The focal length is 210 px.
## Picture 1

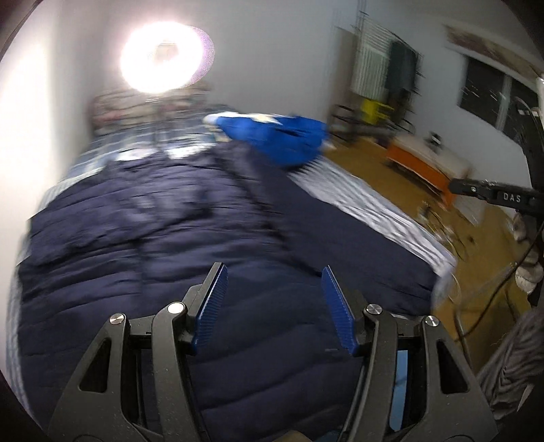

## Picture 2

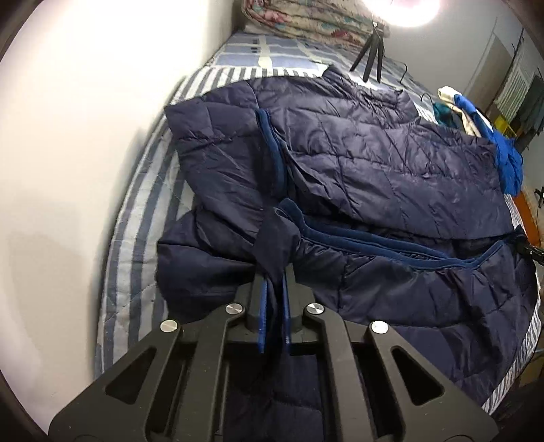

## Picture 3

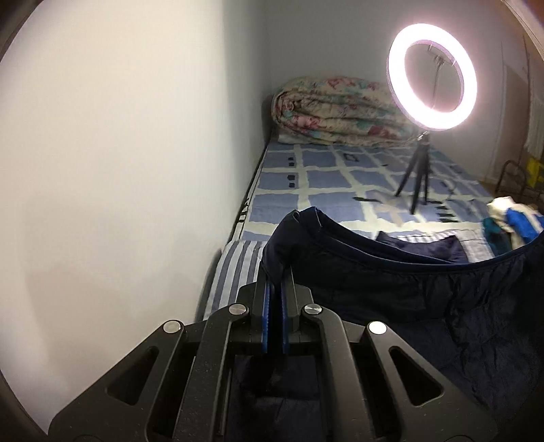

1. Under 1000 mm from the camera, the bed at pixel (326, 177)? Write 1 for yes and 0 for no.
1
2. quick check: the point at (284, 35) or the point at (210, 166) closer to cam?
The point at (210, 166).
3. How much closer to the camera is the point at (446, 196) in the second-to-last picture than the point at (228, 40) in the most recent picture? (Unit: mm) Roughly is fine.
136 mm.
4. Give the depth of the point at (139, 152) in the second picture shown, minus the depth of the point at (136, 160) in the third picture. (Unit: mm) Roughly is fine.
63 mm.
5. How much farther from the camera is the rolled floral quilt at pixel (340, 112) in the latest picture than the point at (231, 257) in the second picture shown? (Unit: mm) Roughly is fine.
662 mm.
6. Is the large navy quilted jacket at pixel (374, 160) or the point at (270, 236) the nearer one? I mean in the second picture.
The point at (270, 236).
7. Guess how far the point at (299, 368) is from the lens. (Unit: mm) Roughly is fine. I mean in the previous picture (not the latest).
Roughly 101 mm.
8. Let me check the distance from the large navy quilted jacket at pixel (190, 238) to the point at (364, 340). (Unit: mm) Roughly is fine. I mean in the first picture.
Roughly 329 mm.
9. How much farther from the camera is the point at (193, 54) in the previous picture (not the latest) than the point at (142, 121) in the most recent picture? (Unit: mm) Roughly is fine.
186 mm.
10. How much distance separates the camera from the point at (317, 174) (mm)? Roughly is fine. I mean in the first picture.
Roughly 596 mm.
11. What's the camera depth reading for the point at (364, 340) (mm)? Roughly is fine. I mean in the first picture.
Roughly 61 mm.
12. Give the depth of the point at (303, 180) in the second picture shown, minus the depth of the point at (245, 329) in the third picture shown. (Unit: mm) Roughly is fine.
90 mm.
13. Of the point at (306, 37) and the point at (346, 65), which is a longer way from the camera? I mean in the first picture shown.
The point at (346, 65).
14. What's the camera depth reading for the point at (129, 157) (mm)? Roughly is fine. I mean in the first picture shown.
Roughly 639 mm.
